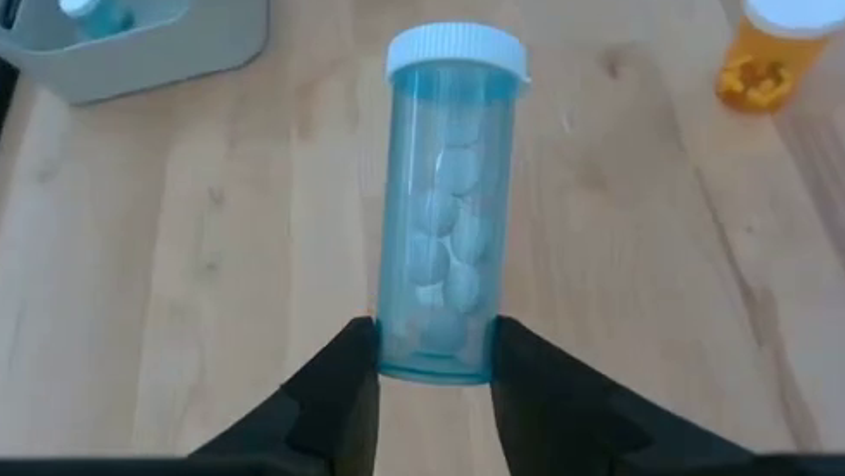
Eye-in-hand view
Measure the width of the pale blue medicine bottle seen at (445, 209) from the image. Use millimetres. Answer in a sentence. The true width of the pale blue medicine bottle seen at (445, 209) is 22 mm.
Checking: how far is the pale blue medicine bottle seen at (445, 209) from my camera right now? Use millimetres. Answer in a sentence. The range from the camera to the pale blue medicine bottle seen at (445, 209) is 97 mm.
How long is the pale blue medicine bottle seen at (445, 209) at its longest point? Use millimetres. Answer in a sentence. A ruler laid along the pale blue medicine bottle seen at (445, 209) would read about 61 mm.
